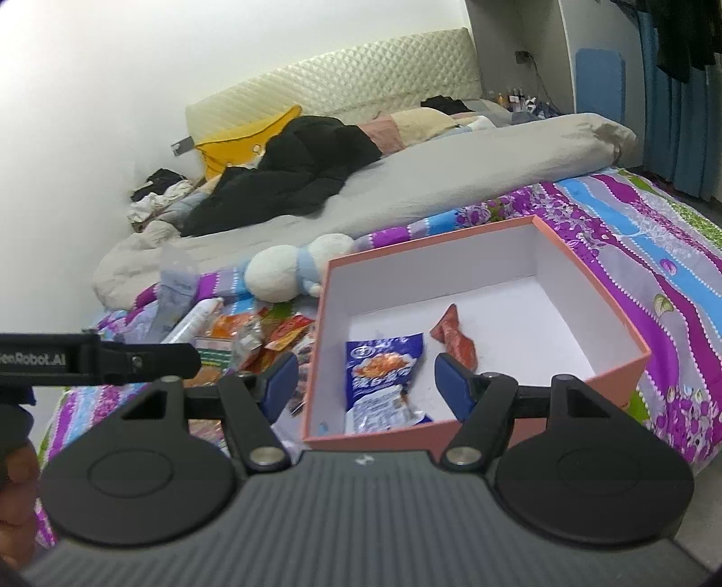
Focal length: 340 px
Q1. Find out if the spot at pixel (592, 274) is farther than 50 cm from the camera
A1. no

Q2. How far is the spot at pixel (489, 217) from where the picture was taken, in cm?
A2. 66.2 cm

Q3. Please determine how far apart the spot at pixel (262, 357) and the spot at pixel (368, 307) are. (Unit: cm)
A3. 19.8 cm

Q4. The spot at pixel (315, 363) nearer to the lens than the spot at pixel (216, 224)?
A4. yes

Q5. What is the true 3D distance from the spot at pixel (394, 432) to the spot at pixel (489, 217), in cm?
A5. 53.5 cm

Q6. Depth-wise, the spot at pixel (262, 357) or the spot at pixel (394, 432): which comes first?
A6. the spot at pixel (394, 432)

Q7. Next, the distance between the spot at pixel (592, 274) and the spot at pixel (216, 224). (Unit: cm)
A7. 90.5 cm

